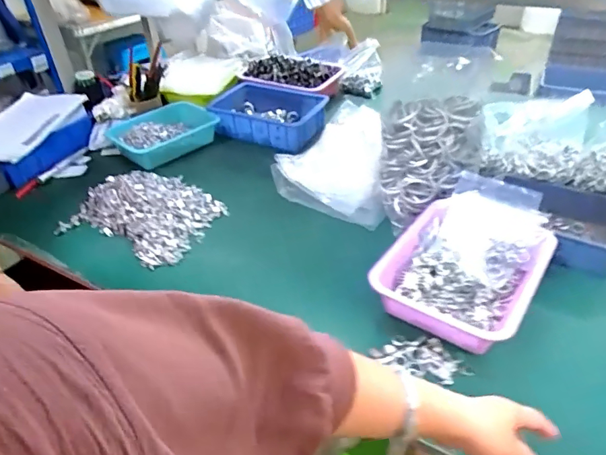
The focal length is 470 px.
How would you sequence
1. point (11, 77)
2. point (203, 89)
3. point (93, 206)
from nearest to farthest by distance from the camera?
point (93, 206) < point (203, 89) < point (11, 77)

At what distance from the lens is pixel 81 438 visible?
18.2cm

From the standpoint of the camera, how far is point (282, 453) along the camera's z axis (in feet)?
1.13

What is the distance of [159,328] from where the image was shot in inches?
10.83

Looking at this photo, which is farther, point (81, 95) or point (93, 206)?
point (81, 95)

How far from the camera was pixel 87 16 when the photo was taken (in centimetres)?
201.7

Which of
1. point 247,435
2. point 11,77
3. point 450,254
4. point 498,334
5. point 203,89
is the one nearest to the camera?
point 247,435

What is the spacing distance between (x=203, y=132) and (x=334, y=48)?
3.632 ft

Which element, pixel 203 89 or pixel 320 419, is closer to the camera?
pixel 320 419

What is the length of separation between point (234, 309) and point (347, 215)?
694 mm

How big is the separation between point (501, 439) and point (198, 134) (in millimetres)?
966

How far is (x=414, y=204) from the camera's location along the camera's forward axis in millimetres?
944

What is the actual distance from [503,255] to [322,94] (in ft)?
2.29

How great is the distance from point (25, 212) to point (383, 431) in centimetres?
97.6

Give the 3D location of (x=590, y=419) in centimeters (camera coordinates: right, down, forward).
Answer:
(42.2, 28.2, 68.6)

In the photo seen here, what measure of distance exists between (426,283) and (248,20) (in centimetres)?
100.2

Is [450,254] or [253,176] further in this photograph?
[253,176]

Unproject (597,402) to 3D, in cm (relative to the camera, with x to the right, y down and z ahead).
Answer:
(43.2, 25.6, 68.7)

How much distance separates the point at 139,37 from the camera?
2.28m

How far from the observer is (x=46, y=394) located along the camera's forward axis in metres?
0.18

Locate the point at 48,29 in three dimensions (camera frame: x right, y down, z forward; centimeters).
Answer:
(-61.0, -47.5, 112.1)

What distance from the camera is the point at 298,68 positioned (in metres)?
1.36

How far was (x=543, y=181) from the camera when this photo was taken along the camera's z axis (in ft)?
3.14
